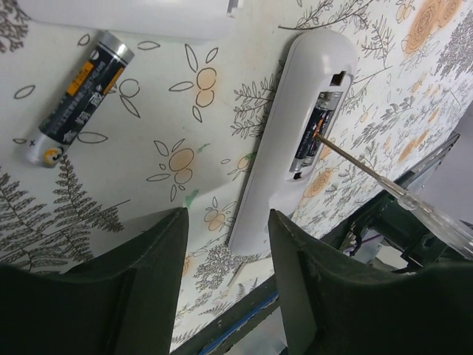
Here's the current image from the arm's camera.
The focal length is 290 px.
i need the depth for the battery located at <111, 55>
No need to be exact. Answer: The depth is 0.08 m.
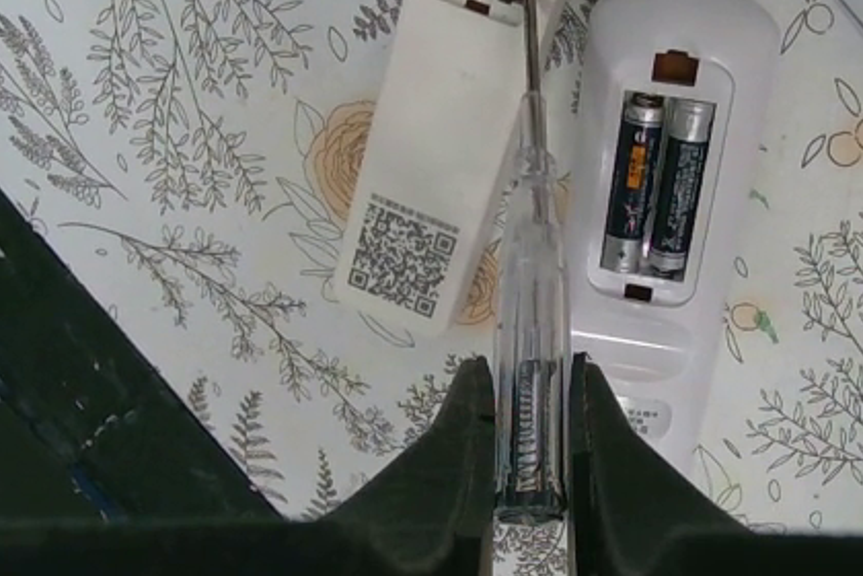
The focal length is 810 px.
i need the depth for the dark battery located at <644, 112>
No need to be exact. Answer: The depth is 0.19 m.
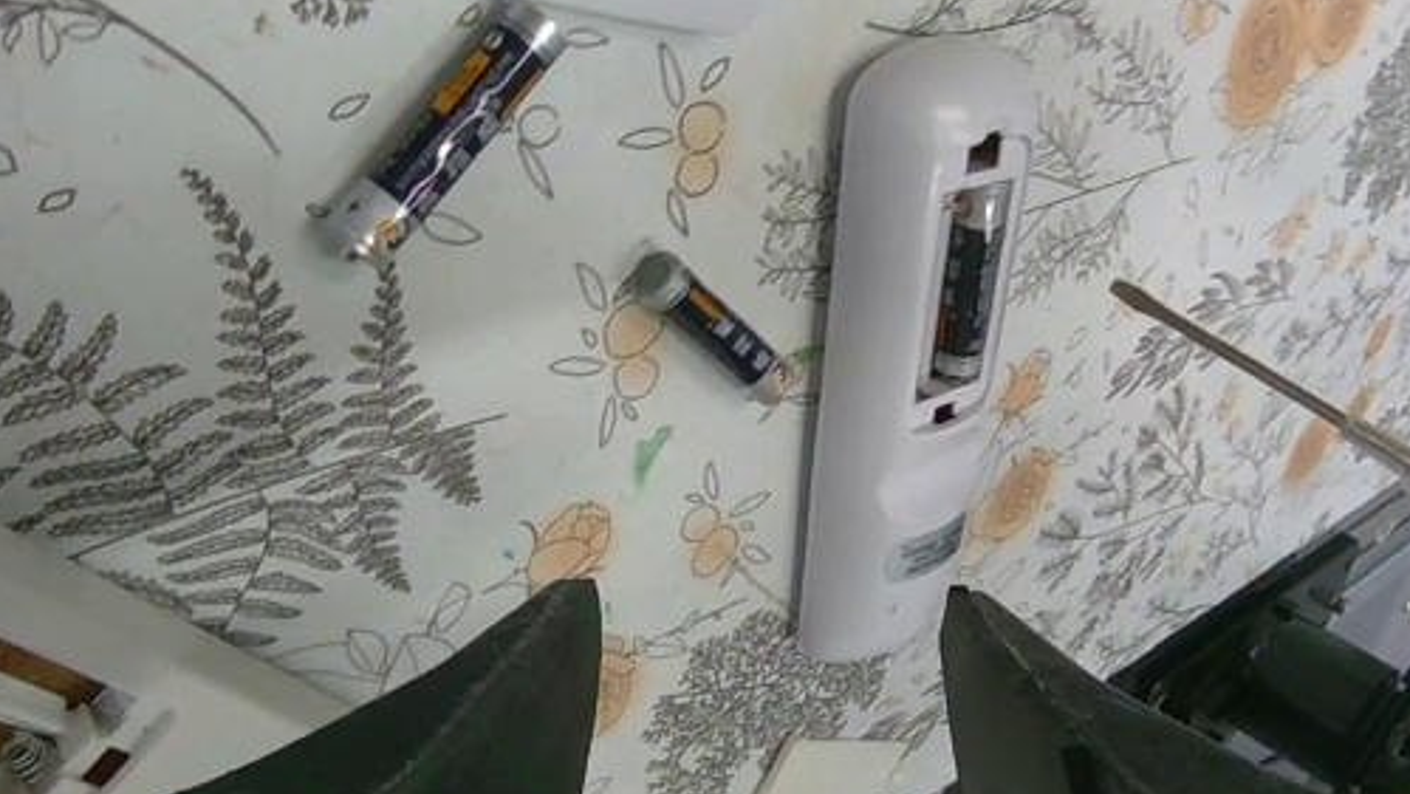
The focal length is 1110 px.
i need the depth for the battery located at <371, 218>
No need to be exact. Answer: The depth is 0.15 m.
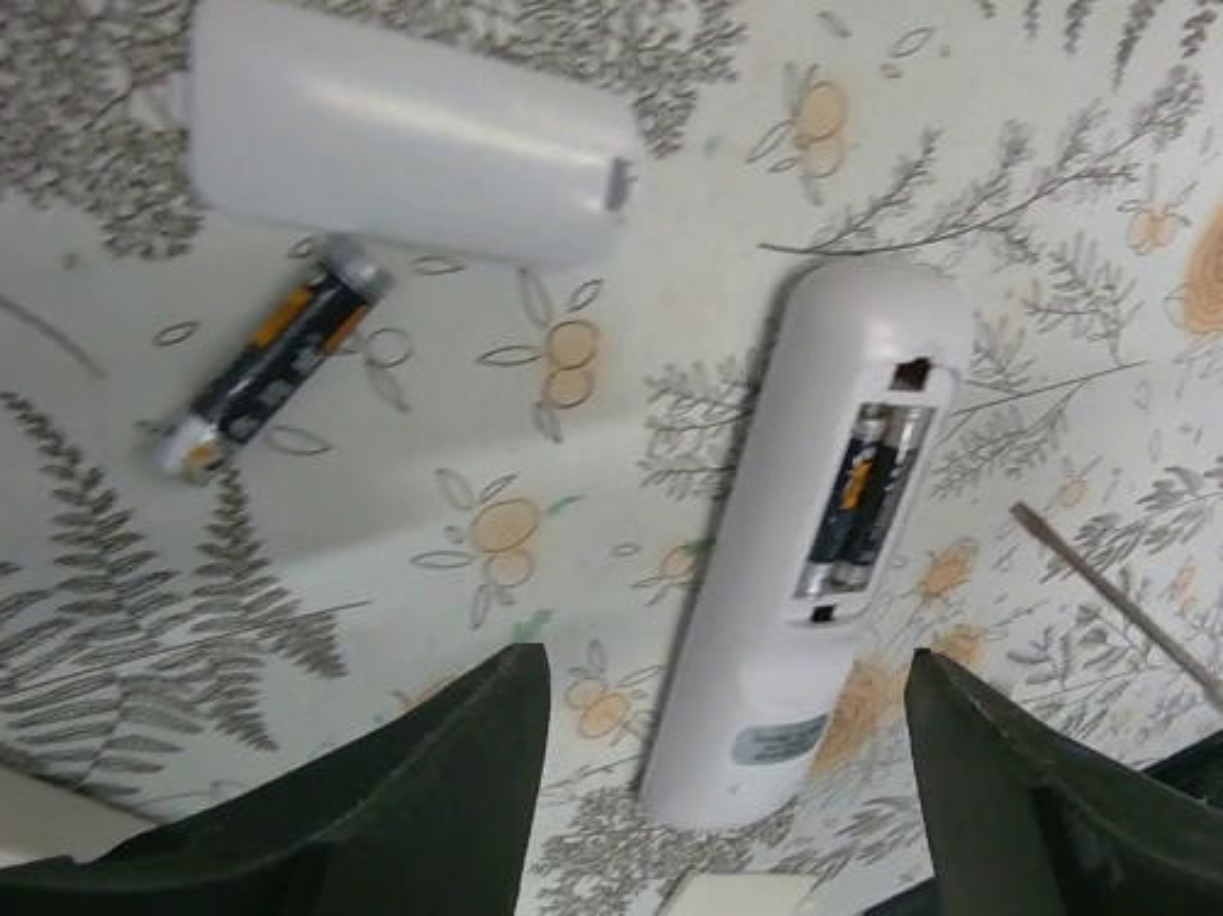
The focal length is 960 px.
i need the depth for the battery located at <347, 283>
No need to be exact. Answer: The depth is 0.13 m.
